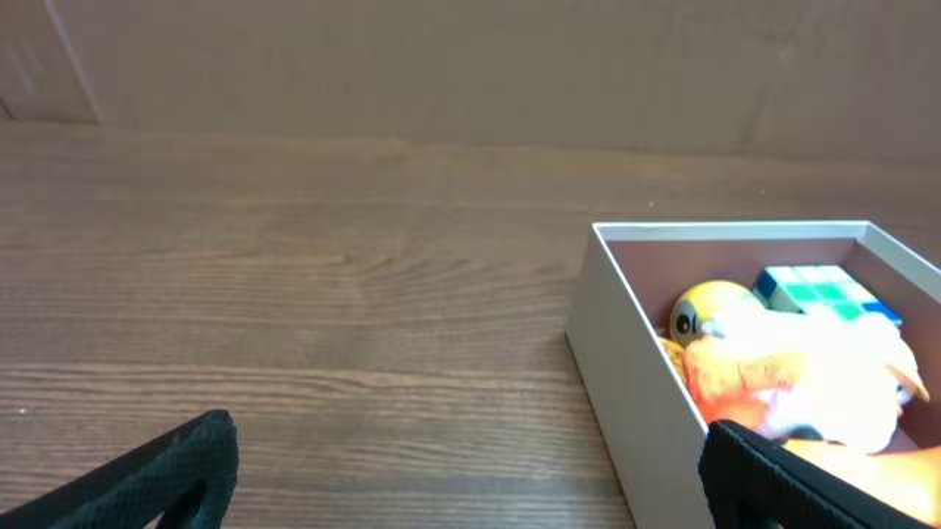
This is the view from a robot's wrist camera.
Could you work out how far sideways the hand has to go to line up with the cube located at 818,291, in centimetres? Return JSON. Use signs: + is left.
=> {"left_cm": -22}
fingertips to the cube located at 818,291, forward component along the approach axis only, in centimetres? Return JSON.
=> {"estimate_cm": 20}
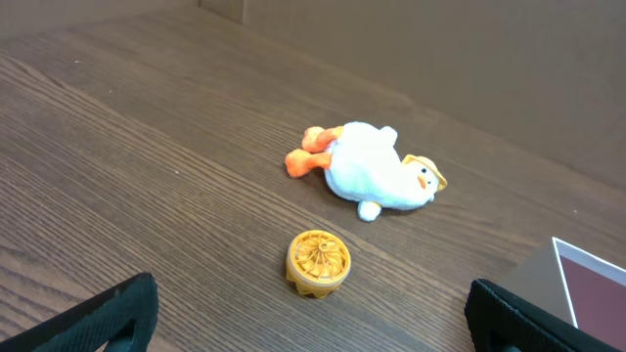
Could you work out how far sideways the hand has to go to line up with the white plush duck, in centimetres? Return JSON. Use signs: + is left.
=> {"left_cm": -6}
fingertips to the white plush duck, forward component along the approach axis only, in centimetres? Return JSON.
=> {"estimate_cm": 21}
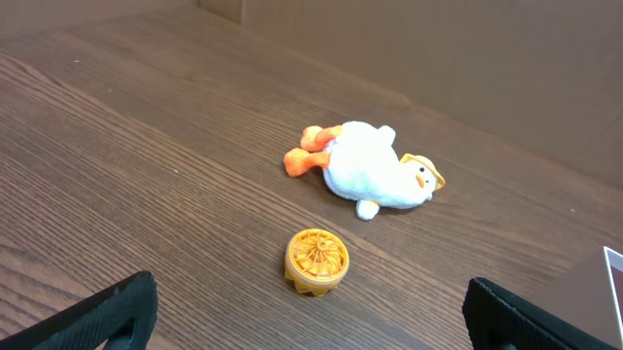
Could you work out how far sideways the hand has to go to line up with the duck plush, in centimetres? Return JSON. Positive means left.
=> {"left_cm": -6}
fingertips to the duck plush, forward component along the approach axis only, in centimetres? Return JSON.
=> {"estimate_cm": 21}
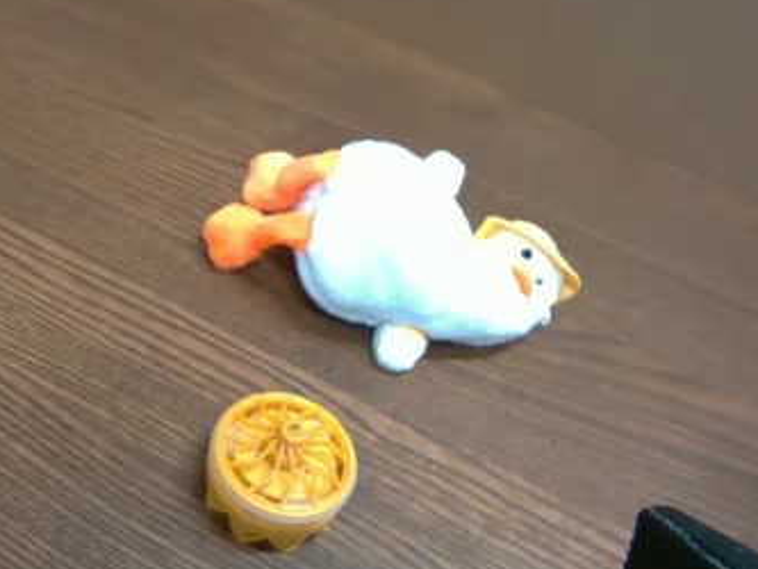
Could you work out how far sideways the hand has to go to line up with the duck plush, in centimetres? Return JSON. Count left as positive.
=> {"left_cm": -6}
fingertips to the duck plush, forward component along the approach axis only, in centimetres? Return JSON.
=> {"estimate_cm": 21}
